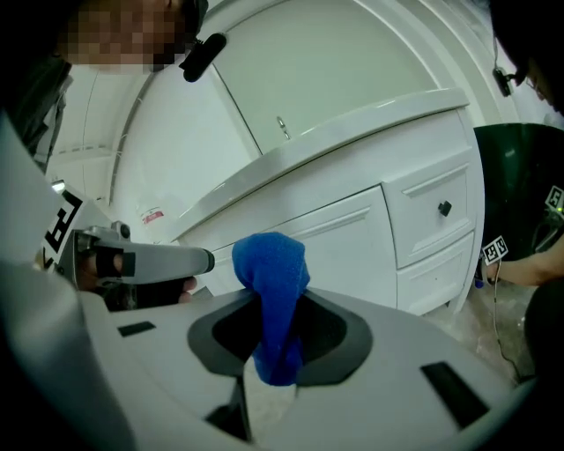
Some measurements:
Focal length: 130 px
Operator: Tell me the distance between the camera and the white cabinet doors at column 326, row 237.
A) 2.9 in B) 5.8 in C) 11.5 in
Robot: C) 11.5 in
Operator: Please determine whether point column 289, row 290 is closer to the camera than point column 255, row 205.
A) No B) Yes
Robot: B) Yes
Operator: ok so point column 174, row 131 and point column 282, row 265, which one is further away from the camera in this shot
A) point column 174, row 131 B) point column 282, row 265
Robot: A) point column 174, row 131
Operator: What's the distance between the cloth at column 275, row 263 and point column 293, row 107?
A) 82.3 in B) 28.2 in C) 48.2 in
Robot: C) 48.2 in
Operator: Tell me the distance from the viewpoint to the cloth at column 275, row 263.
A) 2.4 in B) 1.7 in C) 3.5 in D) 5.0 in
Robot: C) 3.5 in
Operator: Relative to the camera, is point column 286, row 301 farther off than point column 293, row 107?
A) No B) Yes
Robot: A) No
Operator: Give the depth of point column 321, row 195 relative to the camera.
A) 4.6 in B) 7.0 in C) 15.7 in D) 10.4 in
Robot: D) 10.4 in
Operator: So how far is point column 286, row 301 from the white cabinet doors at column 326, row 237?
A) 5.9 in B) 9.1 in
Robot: B) 9.1 in
